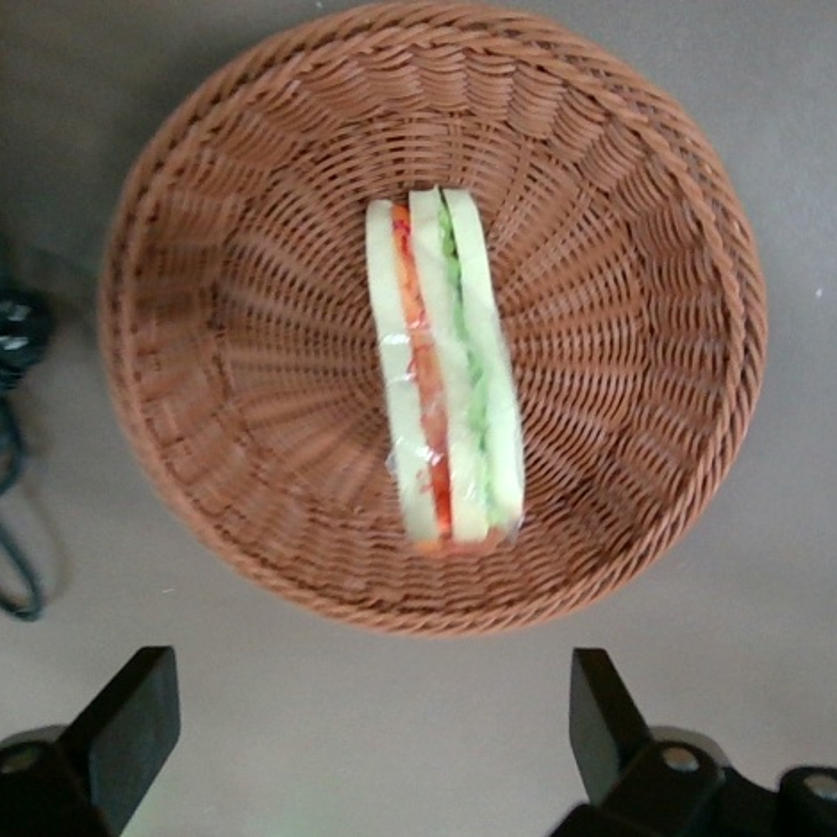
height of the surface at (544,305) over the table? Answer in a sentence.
It's 1.7 cm up.
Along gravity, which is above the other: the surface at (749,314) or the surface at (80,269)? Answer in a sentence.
The surface at (749,314) is higher.
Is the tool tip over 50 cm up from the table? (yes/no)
no
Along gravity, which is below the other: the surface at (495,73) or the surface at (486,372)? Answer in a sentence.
The surface at (495,73) is lower.
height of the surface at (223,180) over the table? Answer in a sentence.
Its height is 2.7 cm.
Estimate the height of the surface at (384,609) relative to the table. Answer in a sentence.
Its height is 5.1 cm.
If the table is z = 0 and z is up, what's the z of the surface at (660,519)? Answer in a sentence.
It's 5.8 cm up.
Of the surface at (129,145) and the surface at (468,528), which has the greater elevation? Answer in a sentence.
It's the surface at (468,528).
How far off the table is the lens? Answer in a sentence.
The camera is at 34.3 cm.
